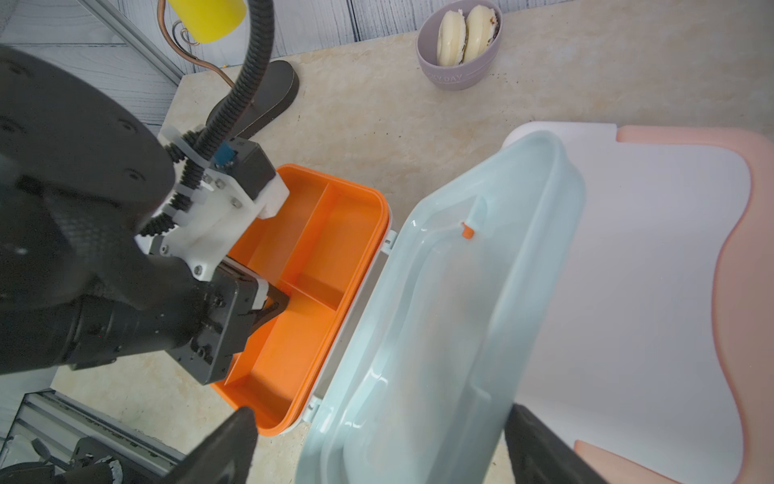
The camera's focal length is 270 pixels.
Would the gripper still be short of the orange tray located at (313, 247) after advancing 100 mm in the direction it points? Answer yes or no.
yes

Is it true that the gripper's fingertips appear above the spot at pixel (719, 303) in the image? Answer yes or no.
No.

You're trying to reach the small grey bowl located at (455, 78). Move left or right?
The lateral correction needed for the small grey bowl located at (455, 78) is to the right.

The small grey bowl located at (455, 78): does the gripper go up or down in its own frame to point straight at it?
In the gripper frame, pointing straight at the small grey bowl located at (455, 78) requires the gripper to move up.

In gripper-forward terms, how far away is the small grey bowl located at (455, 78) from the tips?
For the fingertips to be even with the small grey bowl located at (455, 78), the arm must advance 37.4 cm.

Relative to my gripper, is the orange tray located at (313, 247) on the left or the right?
With the gripper as reference, the orange tray located at (313, 247) sits to the left.

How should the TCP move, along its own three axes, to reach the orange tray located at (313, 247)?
Using the gripper's own axes, the move from the fingertips to the orange tray located at (313, 247) is 7.5 cm to the left, 3.3 cm down and 19.3 cm forward.

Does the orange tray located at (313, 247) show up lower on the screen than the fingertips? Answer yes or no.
No.

